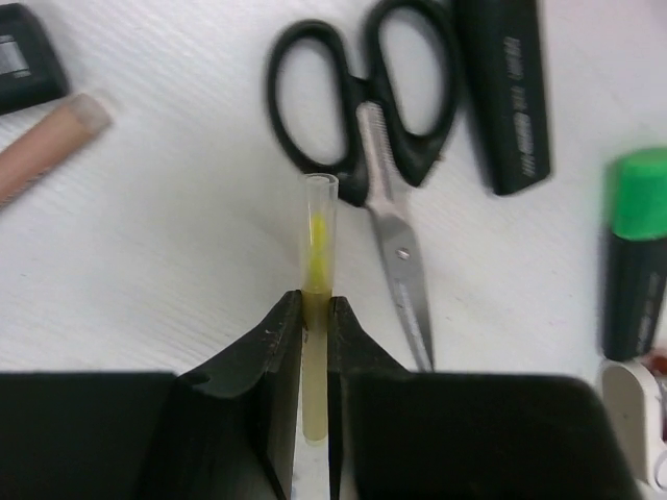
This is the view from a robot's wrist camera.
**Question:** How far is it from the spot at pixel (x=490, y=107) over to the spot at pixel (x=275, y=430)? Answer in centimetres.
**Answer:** 11.8 centimetres

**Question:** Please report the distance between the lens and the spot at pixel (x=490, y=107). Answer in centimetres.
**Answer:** 13.4 centimetres

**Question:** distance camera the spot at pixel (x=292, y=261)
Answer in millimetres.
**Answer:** 156 millimetres

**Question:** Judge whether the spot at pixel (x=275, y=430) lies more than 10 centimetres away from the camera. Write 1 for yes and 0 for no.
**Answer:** 0

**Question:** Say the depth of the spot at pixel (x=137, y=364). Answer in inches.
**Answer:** 6.4 inches

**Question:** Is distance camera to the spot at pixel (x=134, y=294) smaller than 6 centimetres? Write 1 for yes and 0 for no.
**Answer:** 0

